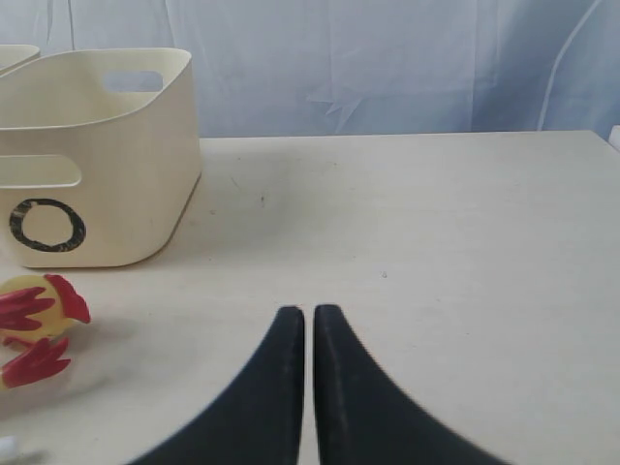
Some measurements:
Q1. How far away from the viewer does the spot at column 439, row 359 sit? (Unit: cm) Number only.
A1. 33.7

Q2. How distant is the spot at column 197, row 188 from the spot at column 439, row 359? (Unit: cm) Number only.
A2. 34.0

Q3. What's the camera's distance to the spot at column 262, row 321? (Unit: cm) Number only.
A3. 37.6

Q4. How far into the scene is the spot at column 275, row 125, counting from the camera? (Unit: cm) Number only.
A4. 79.3

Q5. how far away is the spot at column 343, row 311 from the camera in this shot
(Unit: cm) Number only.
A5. 38.0

